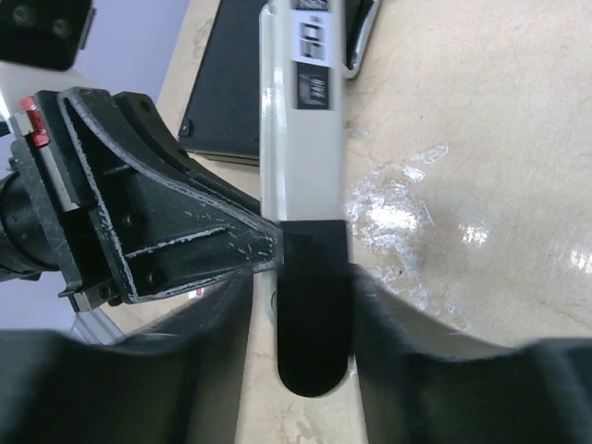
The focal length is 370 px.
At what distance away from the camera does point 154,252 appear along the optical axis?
0.562 feet

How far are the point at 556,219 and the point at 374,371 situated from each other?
202mm

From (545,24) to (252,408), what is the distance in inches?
16.32

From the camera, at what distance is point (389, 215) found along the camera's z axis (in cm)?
31.1

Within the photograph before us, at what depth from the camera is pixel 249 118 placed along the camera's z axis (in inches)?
14.49

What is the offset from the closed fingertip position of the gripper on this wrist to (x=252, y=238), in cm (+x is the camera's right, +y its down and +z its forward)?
(-2.0, -1.4, 0.1)

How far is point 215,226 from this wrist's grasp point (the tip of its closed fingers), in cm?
4.2

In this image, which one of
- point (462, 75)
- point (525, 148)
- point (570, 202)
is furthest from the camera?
point (462, 75)

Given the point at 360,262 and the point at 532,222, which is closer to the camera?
the point at 532,222

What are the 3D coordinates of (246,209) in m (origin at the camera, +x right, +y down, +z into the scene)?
(-0.025, -0.008, 0.159)

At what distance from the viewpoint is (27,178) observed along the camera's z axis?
0.153 meters

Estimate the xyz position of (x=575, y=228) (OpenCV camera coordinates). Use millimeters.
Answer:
(169, 1, 224)

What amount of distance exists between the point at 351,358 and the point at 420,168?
0.216 metres

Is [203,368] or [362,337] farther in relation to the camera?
[362,337]

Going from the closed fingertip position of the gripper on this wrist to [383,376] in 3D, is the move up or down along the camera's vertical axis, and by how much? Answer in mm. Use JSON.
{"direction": "down", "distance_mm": 17}

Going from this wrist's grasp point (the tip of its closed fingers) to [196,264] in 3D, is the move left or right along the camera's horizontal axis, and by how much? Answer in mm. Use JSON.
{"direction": "left", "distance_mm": 48}

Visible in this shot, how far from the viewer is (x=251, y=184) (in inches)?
17.37

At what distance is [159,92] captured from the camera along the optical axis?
0.702 metres

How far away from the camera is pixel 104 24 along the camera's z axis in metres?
0.622

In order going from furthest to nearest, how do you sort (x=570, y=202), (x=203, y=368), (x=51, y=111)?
(x=570, y=202) → (x=51, y=111) → (x=203, y=368)

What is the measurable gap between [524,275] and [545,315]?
27mm

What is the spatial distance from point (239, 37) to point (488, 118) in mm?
291

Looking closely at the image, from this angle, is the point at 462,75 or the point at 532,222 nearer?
the point at 532,222

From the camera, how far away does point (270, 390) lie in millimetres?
356

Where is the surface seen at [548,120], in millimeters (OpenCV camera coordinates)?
(168, -73, 246)

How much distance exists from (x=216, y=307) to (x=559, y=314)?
0.723 ft

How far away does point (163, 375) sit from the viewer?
56 mm
